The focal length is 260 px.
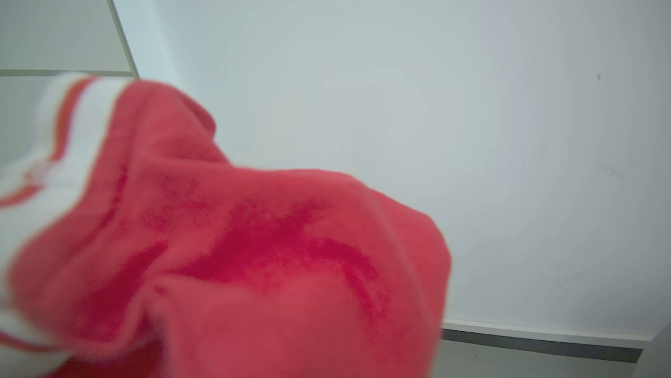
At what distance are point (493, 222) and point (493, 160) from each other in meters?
0.135

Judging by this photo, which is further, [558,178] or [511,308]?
[511,308]

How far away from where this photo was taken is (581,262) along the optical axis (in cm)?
49.1

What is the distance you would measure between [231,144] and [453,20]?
67.7 centimetres

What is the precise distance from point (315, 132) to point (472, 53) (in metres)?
0.373

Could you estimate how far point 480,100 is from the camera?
18.47 inches

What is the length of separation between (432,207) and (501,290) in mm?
255

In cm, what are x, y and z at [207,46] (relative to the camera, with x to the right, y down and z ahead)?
(-31.9, -40.5, 62.1)

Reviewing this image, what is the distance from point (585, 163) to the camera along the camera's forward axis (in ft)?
1.413

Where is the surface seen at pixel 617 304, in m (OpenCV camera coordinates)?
(0.571, 0.190, 0.486)

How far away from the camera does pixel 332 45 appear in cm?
55.5

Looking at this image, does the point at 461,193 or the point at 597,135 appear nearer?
the point at 597,135

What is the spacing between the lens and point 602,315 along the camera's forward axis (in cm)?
50.7

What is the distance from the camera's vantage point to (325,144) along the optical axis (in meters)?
0.662

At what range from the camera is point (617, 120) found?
0.388 meters

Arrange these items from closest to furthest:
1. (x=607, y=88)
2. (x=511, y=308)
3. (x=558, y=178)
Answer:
(x=607, y=88) → (x=558, y=178) → (x=511, y=308)

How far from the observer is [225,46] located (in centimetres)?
65.8

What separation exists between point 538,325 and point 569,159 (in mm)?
389

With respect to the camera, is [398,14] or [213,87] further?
[213,87]

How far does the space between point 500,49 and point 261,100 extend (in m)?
0.559

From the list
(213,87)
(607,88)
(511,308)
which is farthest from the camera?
(213,87)

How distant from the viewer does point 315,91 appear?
61.6 cm

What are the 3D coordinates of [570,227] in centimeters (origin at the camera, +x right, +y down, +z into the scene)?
(45.2, 3.2, 47.8)
